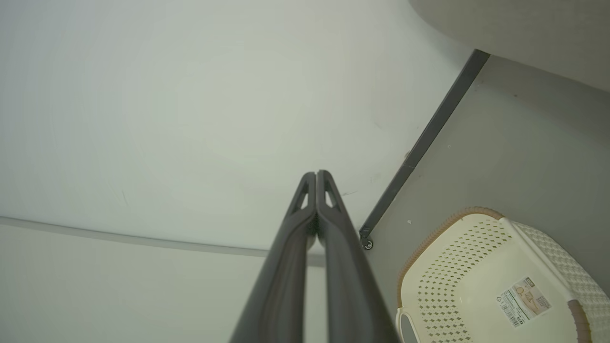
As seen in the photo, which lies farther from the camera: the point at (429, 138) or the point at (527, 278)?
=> The point at (429, 138)
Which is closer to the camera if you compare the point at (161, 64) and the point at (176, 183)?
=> The point at (161, 64)
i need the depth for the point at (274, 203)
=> Approximately 29.8 inches
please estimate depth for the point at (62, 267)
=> Approximately 25.5 inches
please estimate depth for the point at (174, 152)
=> Approximately 24.0 inches
